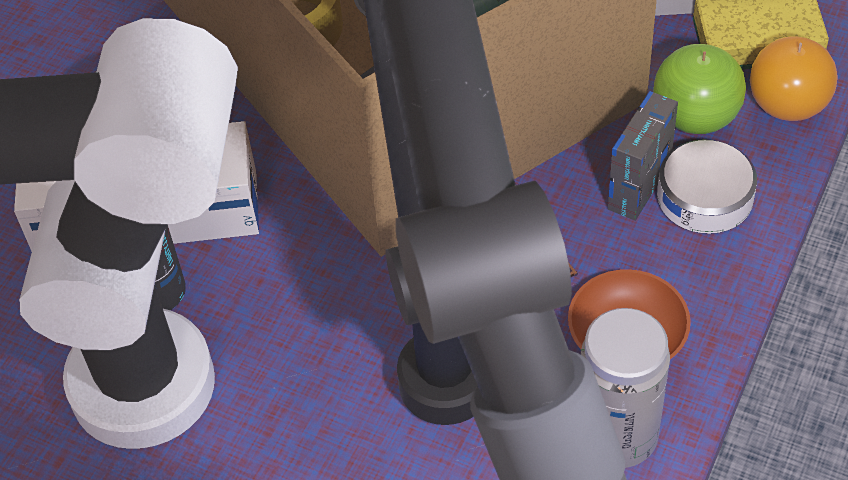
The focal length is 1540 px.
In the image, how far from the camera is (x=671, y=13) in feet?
4.954

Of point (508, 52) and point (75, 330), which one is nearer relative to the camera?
point (75, 330)

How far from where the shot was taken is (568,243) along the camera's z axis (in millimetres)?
1354

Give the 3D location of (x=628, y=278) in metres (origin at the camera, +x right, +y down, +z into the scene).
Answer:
(0.174, 0.033, 1.307)

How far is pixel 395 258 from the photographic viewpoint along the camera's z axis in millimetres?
1121

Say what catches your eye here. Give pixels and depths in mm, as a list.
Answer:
- can (706, 186): 1339 mm
- box (641, 155): 1297 mm

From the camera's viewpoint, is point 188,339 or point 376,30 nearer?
point 376,30

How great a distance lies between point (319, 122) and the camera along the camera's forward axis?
1312 millimetres

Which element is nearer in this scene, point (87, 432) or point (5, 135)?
point (5, 135)

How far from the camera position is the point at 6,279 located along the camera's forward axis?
1.361 m

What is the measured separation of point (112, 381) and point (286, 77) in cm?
30.5

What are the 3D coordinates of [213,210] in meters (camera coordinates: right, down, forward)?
(-0.184, -0.026, 1.342)

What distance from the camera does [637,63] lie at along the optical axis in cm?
139.0

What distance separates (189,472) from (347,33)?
0.492m

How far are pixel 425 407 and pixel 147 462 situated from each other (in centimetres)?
23.0

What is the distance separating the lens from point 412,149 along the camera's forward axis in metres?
0.710

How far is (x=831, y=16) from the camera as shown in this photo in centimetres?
150.0

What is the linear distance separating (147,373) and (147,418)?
4.0cm
